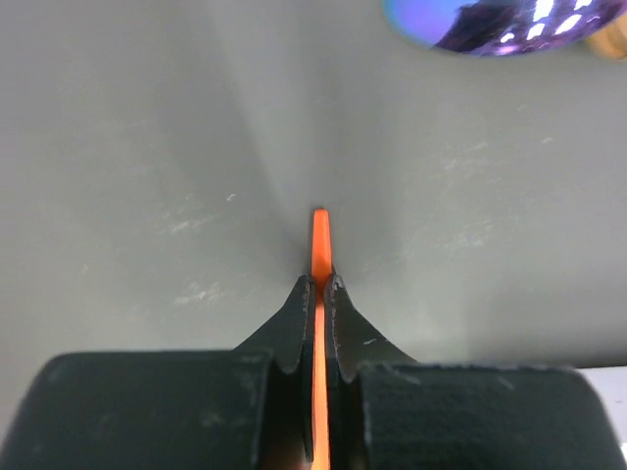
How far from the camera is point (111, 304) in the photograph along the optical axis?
0.15m

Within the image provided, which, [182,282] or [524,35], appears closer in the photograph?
[524,35]

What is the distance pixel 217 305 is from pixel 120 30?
0.322 ft

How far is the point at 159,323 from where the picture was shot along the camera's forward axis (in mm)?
155

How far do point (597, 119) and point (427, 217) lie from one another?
0.06 metres

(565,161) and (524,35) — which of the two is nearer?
(524,35)

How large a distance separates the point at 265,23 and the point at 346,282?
9.2 cm

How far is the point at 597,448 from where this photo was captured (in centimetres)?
2.9

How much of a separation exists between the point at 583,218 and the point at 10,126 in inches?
7.76

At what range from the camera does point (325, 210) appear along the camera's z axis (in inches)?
5.29

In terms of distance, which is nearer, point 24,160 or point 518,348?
point 24,160

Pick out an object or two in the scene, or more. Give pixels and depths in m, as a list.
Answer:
- thin orange utensil [319,235]: 0.134 m
- table [147,147]: 0.124 m

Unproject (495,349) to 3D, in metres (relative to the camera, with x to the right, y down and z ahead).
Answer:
(0.076, 0.049, 0.164)

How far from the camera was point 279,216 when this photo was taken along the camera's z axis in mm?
135

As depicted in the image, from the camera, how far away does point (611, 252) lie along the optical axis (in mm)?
144

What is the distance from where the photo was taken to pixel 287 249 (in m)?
0.14

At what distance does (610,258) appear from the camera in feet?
0.48

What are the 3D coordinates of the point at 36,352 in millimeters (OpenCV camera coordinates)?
(-119, 49, 160)
